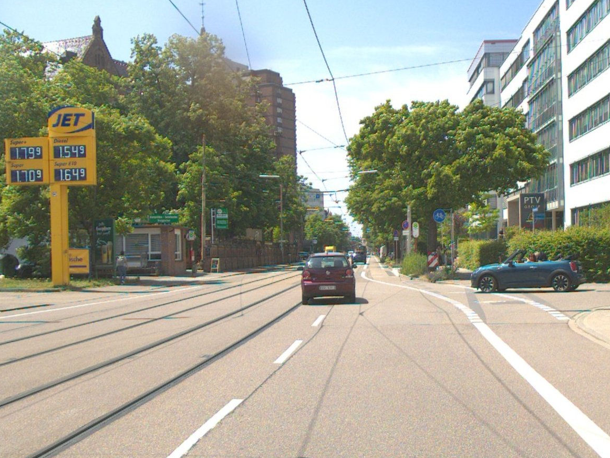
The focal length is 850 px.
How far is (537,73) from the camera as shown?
70.0m

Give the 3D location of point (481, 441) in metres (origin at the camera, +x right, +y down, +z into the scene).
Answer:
(1.49, 1.72, 7.06)

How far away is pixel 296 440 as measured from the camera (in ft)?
23.3

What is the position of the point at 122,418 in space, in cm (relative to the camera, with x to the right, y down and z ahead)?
(-177, 176, 840)

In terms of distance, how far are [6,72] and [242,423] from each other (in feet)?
196

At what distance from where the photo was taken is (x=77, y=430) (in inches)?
308

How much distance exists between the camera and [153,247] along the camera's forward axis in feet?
202

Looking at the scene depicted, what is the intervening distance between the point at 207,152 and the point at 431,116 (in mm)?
37069

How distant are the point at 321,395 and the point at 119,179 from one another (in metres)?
43.1

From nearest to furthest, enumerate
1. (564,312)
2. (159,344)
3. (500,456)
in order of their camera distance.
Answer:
(500,456) → (159,344) → (564,312)

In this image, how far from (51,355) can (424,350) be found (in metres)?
6.16

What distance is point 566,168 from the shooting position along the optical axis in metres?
62.4

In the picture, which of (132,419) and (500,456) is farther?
(132,419)

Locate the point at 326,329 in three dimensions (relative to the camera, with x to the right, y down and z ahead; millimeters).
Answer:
(445, 1983, 17524)

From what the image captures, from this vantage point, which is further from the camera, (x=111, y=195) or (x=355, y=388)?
(x=111, y=195)

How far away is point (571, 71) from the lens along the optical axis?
197 feet

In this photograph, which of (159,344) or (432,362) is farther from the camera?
(159,344)

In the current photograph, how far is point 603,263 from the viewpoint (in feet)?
104

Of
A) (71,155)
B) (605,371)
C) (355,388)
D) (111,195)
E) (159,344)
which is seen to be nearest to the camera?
(355,388)

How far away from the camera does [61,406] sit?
9169 millimetres

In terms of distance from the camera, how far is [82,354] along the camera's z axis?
14155 mm

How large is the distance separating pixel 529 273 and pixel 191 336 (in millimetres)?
14629

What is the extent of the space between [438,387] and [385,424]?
7.52ft
